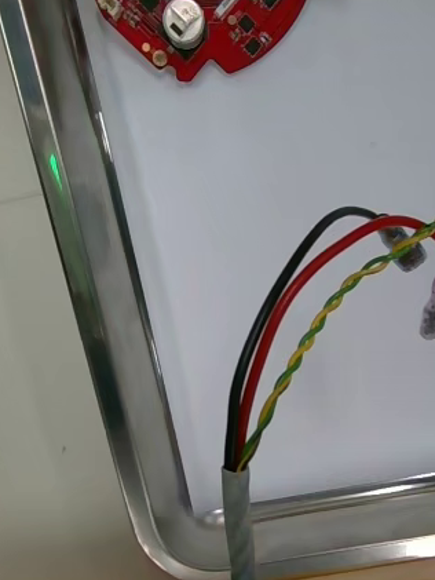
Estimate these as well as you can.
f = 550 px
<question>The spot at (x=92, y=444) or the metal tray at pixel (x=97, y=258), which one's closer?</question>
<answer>the metal tray at pixel (x=97, y=258)</answer>
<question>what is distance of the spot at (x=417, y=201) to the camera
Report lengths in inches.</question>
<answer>9.4 inches</answer>
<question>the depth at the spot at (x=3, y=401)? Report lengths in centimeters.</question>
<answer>27.1 centimeters</answer>
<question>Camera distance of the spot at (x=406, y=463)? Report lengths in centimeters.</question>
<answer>25.2 centimeters</answer>
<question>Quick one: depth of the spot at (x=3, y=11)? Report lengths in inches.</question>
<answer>8.5 inches</answer>
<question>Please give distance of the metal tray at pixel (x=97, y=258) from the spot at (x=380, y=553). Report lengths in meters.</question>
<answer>0.179 meters</answer>
